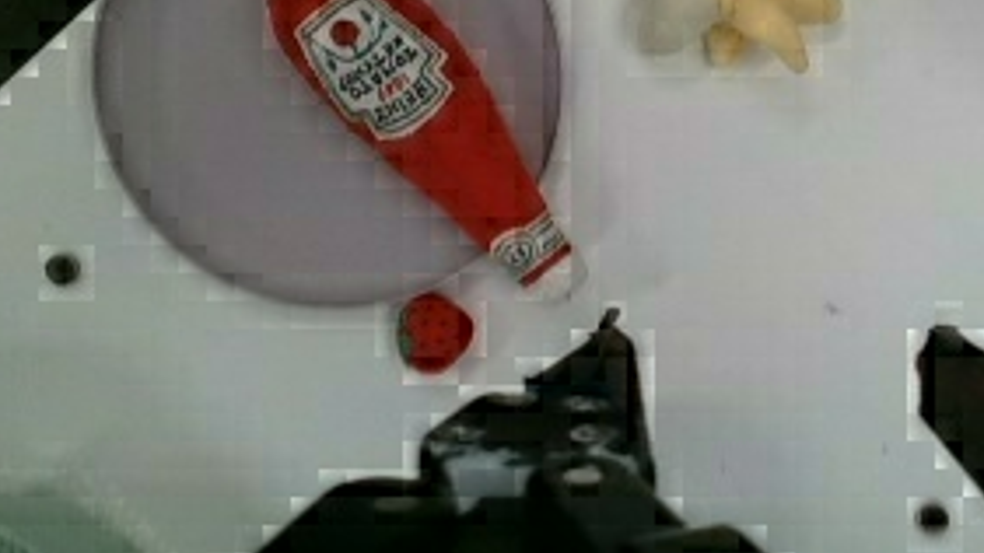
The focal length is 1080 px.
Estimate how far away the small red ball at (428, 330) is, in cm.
55.5
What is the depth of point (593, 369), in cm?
14.3
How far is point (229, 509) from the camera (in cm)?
56.3
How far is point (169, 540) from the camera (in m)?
0.559
